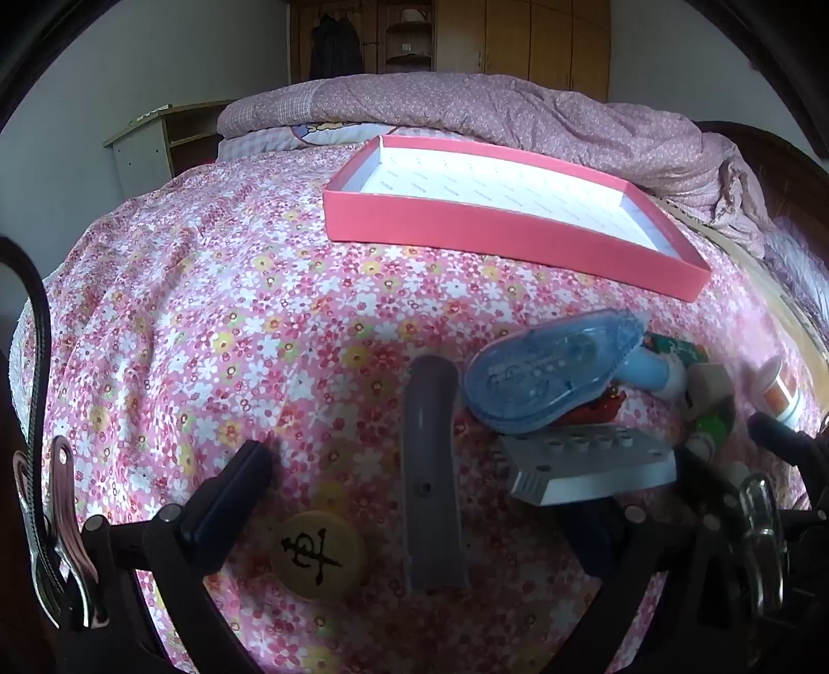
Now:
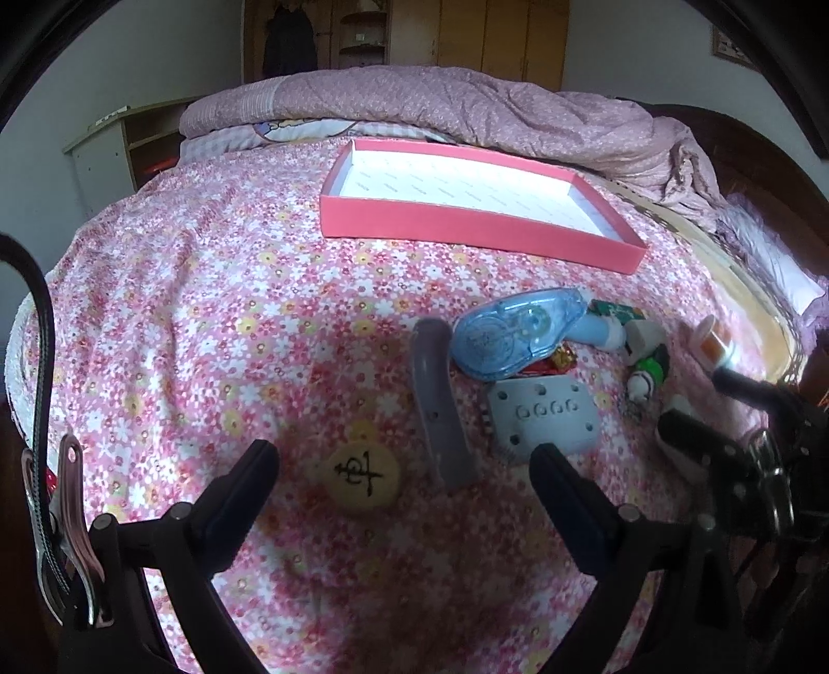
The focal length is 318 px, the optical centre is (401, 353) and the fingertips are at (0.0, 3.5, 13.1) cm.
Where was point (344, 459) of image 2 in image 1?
[295, 533]
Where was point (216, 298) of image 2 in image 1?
[201, 307]
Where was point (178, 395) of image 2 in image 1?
[143, 415]
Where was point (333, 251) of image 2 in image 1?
[338, 258]
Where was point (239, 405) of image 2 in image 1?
[193, 441]
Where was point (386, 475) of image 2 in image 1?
[344, 562]
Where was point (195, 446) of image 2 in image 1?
[148, 477]
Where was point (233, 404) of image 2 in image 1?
[188, 438]
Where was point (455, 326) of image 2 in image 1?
[472, 362]
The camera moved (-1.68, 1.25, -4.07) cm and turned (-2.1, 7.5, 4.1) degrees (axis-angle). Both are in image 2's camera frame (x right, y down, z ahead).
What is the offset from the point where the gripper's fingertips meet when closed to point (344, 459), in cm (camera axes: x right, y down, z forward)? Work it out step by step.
Match in image 1: (295, 533)
Lens distortion: too large to triangulate
Estimated depth ~ 12.1 cm
Right of the camera ~ -2.3 cm
Down from the camera ~ 4.2 cm
From the fingertips = (right, down, depth) - fingertips = (-2.3, 4.2, 12.1) - (0.0, 3.5, 13.1) = (-2.3, 0.7, -1.0) cm
Would closing now pinch that exact spot? maybe
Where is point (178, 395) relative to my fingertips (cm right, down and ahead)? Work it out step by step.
Match in image 1: (143, 415)
Lens distortion: too large to triangulate
Estimated depth ~ 13.8 cm
Right of the camera ~ -11.9 cm
Down from the camera ~ 2.2 cm
From the fingertips = (right, down, depth) - fingertips = (-11.9, 2.2, 13.8) - (0.0, 3.5, 13.1) = (-11.9, -1.3, 0.7) cm
Would closing now pinch that exact spot? no
